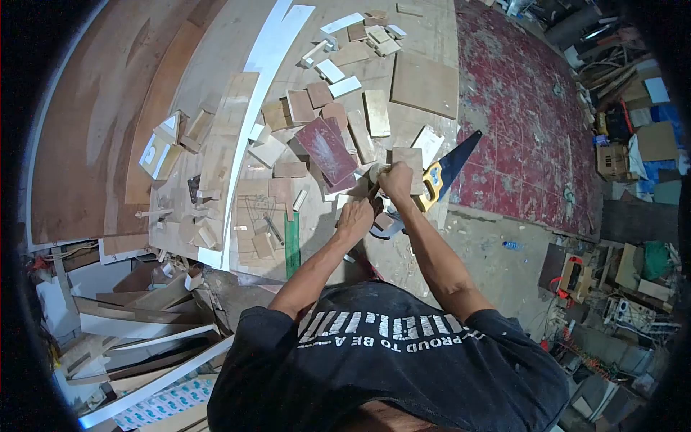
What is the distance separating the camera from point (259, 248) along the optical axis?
25.72 inches

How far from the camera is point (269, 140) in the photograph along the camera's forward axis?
2.034ft

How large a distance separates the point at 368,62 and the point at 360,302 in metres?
0.758

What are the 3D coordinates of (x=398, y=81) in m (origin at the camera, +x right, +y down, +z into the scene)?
(0.140, -0.490, 0.640)

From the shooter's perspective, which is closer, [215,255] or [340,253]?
[340,253]

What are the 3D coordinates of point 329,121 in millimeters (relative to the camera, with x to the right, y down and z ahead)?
(-85, -304, 609)

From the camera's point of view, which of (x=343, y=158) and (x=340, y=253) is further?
(x=343, y=158)

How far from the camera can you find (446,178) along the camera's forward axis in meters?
0.693

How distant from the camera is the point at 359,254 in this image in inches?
27.63

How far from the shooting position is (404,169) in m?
0.498

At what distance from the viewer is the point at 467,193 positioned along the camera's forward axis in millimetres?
1337

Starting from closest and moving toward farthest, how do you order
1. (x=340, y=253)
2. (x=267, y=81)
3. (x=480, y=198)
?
(x=340, y=253) < (x=267, y=81) < (x=480, y=198)

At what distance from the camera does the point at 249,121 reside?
0.593 metres

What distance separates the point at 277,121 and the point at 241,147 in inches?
5.53

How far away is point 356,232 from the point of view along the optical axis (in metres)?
0.520

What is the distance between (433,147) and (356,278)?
501 millimetres

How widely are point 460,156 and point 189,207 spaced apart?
3.201 feet

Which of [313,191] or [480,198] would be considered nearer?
[313,191]

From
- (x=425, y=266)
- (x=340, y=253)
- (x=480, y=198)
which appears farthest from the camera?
(x=480, y=198)

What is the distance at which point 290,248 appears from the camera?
66.4 cm

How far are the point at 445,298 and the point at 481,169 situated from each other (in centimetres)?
130.0

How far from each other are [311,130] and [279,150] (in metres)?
0.121

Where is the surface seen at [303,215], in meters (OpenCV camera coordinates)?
(-0.167, -0.025, 0.672)
